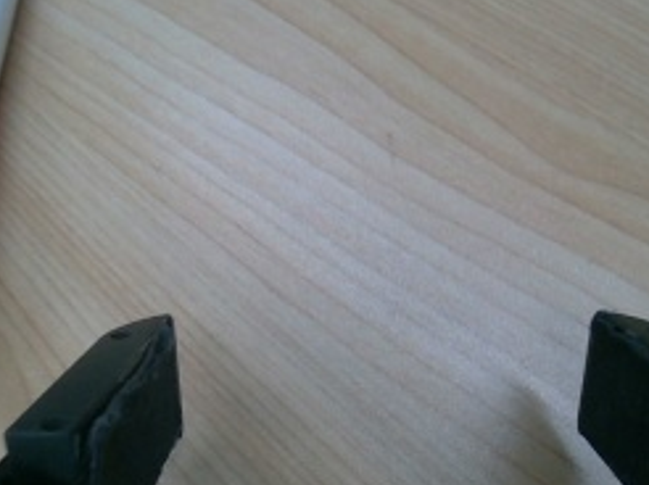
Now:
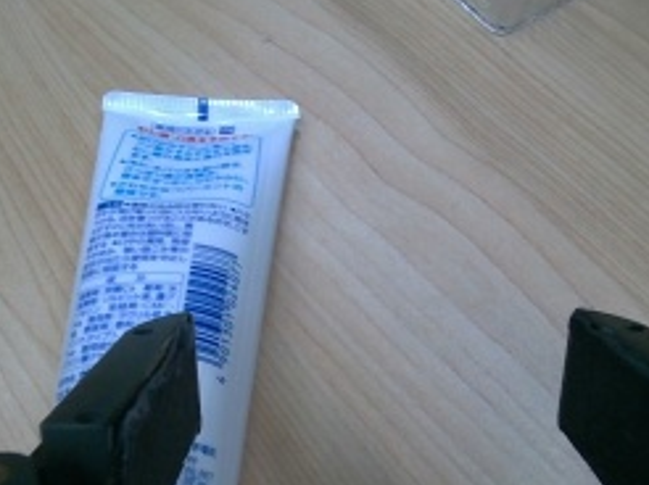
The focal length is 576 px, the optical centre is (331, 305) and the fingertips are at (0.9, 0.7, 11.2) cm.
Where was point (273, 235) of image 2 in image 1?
[2, 28]
